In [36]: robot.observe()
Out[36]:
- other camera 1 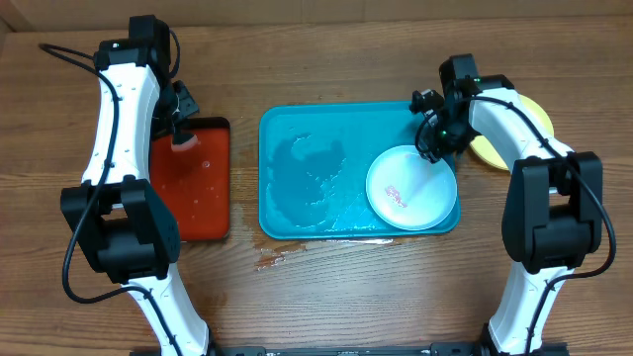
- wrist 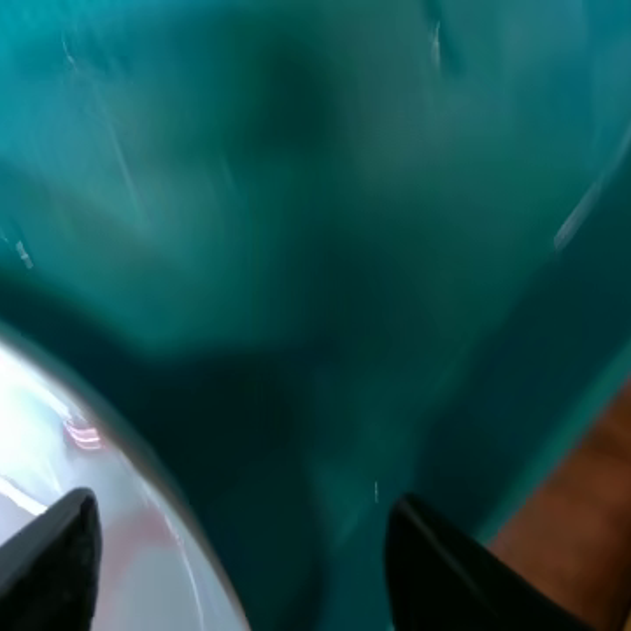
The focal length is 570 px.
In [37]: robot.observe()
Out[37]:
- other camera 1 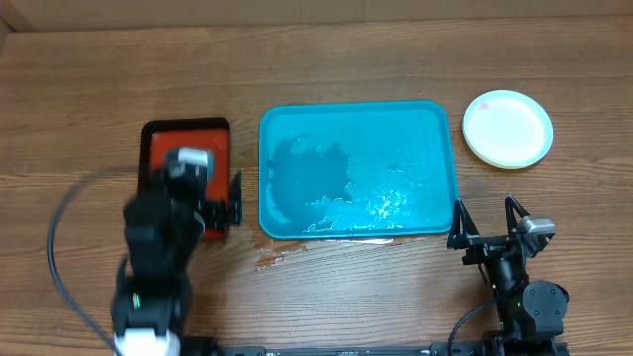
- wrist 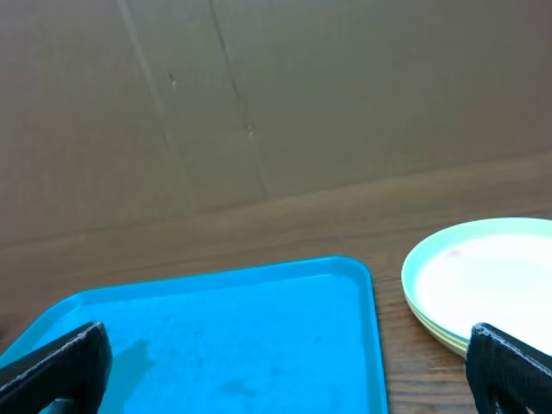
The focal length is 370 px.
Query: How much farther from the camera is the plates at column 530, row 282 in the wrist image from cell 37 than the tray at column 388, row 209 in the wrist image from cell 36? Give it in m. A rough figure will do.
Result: 0.23
